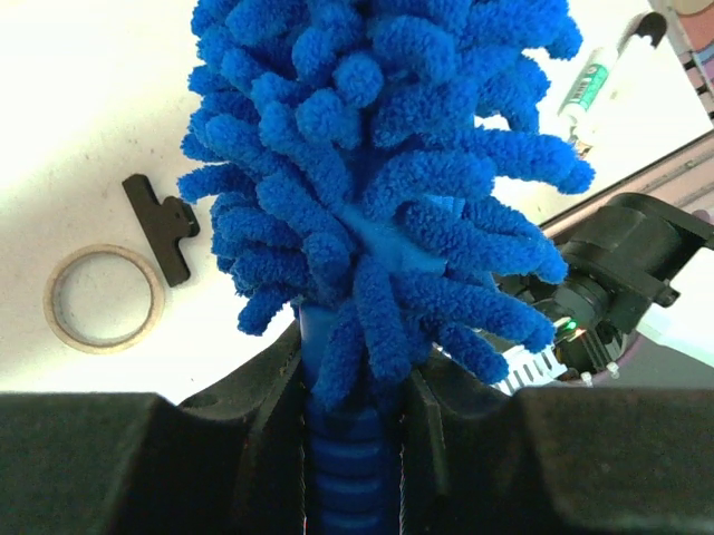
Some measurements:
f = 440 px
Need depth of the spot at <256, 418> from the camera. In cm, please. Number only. 6.3
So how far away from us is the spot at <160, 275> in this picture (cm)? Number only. 37.6
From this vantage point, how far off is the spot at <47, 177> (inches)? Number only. 14.5
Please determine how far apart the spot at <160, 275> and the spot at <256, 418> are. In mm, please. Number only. 350
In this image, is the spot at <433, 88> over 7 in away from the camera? no
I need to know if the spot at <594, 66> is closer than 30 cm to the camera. no
